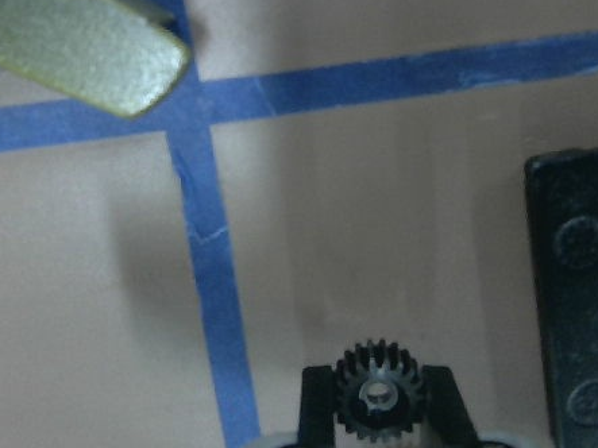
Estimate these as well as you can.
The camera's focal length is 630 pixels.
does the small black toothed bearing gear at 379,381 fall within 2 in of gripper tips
yes
